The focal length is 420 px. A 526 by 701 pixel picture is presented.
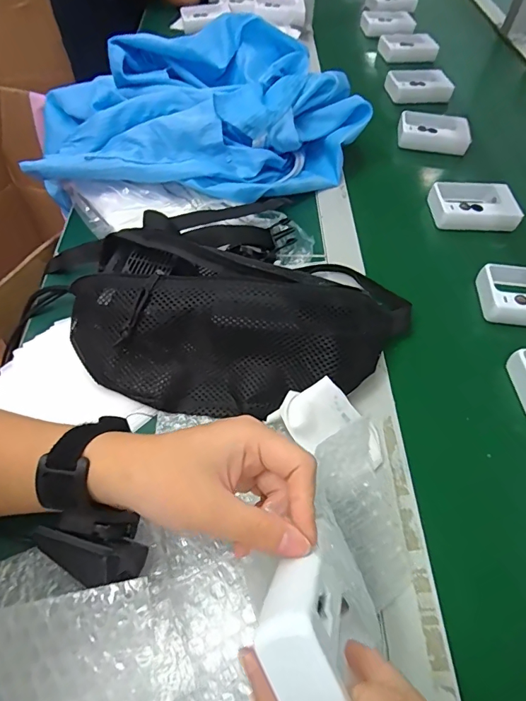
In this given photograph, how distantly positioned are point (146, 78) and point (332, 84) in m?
0.232

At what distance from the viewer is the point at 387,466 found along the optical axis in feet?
1.109

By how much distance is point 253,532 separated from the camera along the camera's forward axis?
0.680 ft

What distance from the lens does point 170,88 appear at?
0.520 meters

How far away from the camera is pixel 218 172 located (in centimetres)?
47.2

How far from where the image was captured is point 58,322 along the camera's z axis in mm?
402

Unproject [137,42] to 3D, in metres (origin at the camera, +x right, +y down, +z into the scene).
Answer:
(-0.155, -0.380, 0.523)

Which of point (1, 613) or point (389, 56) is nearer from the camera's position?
point (1, 613)

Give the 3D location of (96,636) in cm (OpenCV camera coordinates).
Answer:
(-8.7, 15.0, 22.3)

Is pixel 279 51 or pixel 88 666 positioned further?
pixel 279 51

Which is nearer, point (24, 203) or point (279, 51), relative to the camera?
point (279, 51)

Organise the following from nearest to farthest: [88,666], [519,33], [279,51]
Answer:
1. [88,666]
2. [279,51]
3. [519,33]

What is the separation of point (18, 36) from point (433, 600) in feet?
5.201

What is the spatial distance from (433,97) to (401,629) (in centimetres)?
73.3

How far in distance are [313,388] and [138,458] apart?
15.4 cm

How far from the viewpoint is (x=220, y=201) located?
469mm

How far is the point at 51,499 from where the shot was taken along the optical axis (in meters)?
0.243

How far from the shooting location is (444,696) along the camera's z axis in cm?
25.6

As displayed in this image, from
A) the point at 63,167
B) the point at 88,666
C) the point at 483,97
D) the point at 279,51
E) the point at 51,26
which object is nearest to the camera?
the point at 88,666

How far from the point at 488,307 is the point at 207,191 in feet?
1.047

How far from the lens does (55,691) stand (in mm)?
218

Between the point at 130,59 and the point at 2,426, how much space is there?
47.1cm

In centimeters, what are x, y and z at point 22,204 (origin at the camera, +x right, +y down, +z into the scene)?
(-55.9, -33.9, 98.6)
